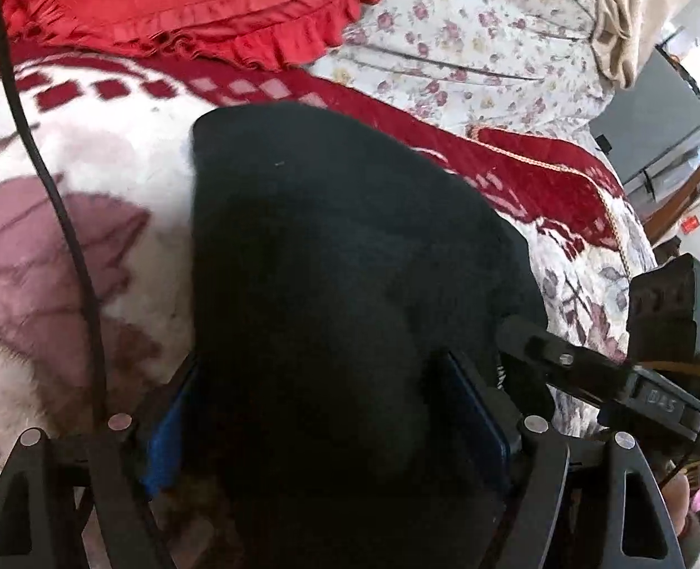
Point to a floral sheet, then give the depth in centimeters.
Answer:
(472,28), 39.3 centimeters

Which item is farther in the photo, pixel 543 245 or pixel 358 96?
pixel 543 245

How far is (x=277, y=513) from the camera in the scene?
8.9cm

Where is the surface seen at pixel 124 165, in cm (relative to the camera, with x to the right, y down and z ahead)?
(-10.1, -5.3, 12.3)

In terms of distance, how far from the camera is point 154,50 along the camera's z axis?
170 millimetres

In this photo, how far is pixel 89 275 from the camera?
3.86 inches

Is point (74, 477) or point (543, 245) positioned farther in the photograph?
point (543, 245)

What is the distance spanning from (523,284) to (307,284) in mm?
123

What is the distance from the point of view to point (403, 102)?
16.87 inches

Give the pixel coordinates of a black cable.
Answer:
(49, 184)

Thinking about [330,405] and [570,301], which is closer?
[330,405]

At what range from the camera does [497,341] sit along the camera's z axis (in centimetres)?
15.0

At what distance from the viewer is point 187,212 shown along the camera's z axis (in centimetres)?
13.2

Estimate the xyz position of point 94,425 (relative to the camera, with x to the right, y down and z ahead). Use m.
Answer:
(-0.082, 0.047, 0.081)

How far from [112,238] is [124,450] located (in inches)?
3.37

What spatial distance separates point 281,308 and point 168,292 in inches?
1.81

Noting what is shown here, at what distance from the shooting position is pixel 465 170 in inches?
13.36

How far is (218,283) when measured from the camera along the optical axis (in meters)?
0.114

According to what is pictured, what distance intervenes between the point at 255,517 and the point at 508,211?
1.148ft
